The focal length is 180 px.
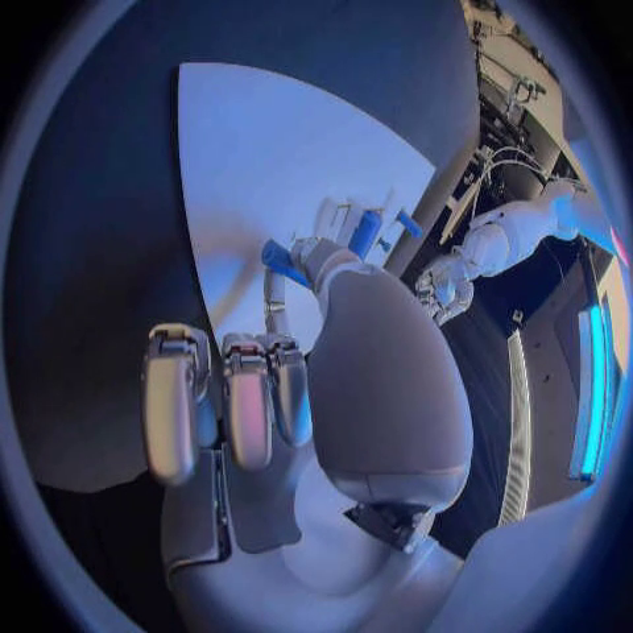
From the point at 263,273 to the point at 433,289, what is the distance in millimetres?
366

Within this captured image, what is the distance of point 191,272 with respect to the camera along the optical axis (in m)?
0.103

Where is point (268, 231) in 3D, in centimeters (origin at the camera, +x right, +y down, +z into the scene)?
(-3.3, -5.1, 12.7)

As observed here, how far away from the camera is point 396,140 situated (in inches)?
5.76

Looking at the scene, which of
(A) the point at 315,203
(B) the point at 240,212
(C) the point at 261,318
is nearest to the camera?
(B) the point at 240,212

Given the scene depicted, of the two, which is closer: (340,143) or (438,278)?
(340,143)

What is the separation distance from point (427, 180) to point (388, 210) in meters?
0.148

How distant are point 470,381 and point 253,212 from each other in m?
1.691

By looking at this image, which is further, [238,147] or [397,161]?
[397,161]

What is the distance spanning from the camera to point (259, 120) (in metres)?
0.070

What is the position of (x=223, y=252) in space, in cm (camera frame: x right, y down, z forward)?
(-6.1, -3.4, 11.0)

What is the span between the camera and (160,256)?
80 mm

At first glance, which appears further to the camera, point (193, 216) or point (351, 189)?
point (351, 189)

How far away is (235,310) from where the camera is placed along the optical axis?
6.23 inches

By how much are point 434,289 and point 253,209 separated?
0.388 m

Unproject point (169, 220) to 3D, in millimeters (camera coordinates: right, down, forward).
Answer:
(-77, -41, 73)

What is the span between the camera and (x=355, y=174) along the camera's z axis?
147 millimetres

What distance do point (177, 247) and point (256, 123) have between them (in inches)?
2.83

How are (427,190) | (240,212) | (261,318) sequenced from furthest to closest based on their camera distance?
1. (427,190)
2. (261,318)
3. (240,212)

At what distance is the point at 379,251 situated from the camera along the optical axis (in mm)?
326

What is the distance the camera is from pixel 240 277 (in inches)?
5.41

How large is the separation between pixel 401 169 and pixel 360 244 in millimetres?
118

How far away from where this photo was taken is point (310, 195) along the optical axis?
131 millimetres
